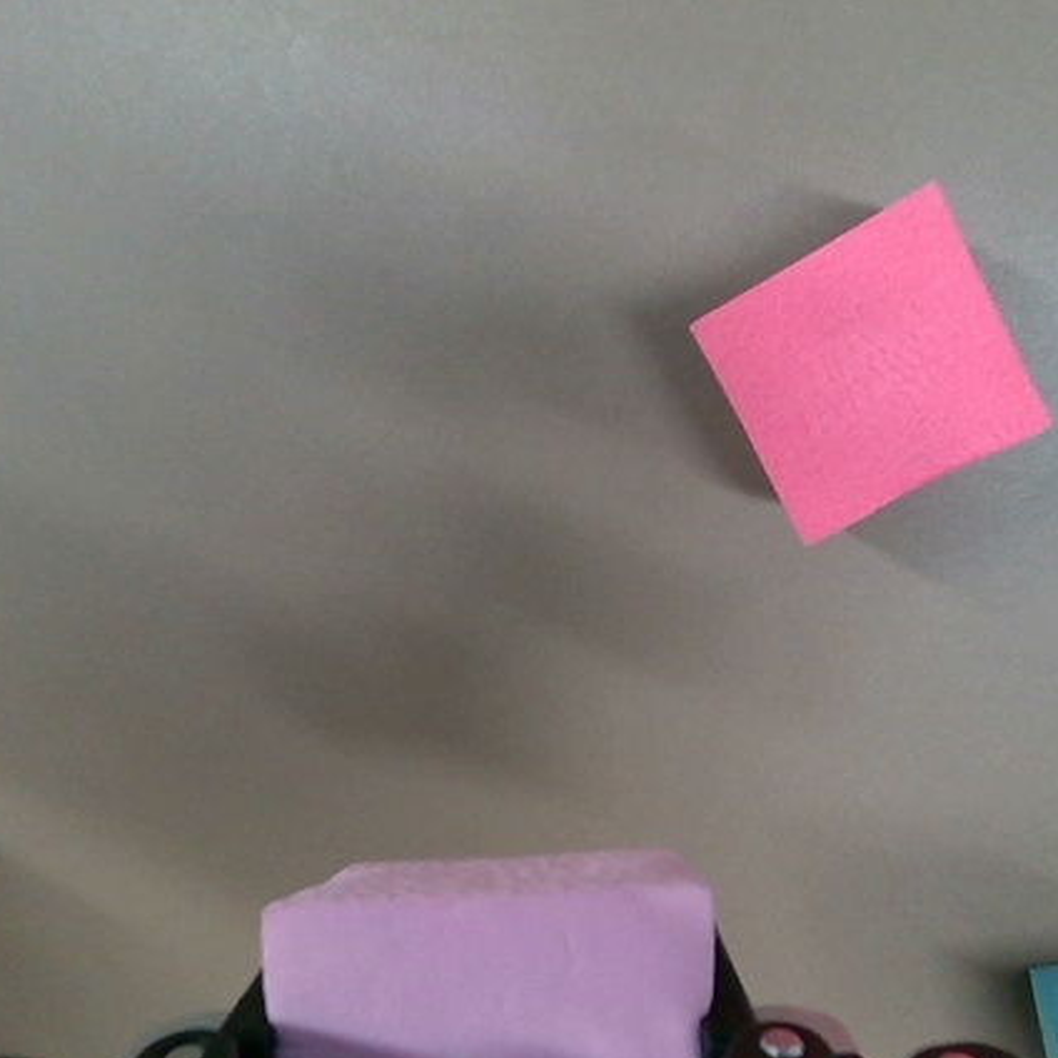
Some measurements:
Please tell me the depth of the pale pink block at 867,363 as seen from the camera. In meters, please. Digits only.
0.215
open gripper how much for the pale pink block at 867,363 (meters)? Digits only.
0.058
